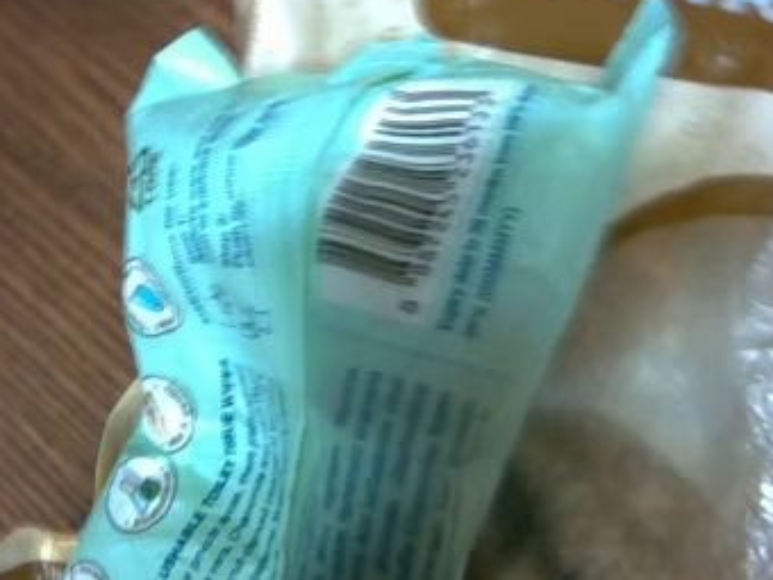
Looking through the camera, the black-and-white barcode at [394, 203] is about 0.080 meters away.
